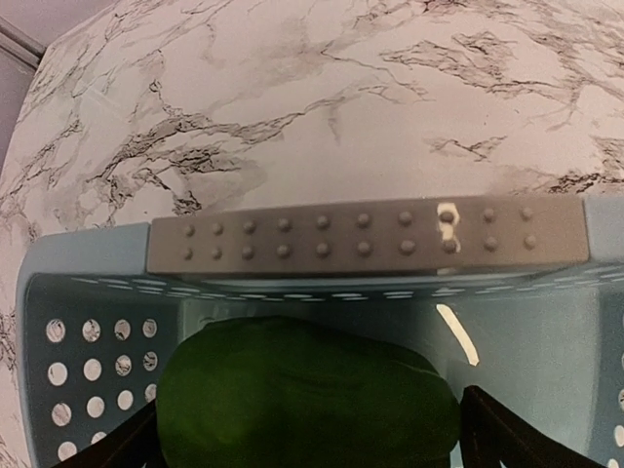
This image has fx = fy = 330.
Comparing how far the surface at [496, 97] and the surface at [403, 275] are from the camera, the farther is the surface at [496, 97].
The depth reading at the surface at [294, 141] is 6 inches.
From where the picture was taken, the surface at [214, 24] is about 7 inches away.
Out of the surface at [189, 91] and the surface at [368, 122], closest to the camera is the surface at [368, 122].
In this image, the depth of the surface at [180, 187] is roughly 6 inches.
